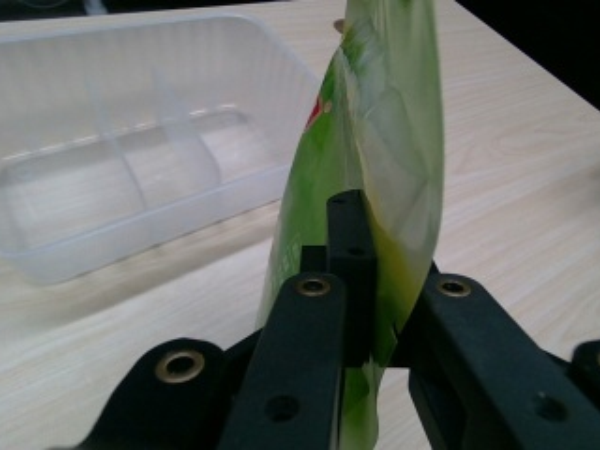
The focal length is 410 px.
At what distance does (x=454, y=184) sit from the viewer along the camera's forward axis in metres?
0.40

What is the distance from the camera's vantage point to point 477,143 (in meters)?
0.44

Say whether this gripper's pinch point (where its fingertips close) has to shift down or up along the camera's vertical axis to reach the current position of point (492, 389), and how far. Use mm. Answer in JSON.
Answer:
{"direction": "down", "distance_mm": 19}

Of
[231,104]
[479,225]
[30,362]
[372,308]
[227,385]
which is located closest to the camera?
[227,385]

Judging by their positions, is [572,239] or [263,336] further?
[572,239]

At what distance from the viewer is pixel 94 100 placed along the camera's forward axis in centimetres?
33.9

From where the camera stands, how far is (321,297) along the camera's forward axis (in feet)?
0.24

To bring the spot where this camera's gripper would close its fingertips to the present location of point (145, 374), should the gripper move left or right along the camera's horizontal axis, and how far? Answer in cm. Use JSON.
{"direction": "left", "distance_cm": 4.1}

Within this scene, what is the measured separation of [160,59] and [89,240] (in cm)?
17.1

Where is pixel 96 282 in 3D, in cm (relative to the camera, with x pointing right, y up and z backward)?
(-13.8, -3.9, -28.8)

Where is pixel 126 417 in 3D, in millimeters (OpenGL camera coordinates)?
(-22, -24, -53)

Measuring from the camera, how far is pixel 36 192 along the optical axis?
1.065 ft

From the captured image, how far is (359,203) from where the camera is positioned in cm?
10.4

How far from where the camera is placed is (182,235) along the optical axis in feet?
1.05

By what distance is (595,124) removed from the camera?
0.51m

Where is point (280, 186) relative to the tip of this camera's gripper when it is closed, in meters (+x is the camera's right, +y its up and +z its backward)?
(-0.034, 0.033, -0.219)

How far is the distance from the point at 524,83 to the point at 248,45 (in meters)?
0.41

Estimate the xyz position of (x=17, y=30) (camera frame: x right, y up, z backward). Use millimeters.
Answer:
(-290, 201, -442)

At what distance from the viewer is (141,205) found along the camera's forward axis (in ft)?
1.09

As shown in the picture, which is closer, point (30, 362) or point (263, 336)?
point (263, 336)

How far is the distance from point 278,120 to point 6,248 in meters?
0.22

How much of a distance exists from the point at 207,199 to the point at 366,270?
0.730 feet

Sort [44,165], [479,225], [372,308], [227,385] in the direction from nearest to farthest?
[227,385] → [372,308] → [44,165] → [479,225]

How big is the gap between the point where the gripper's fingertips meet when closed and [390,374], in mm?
198

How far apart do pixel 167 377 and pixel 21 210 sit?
0.32 meters

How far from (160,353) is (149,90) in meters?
0.34
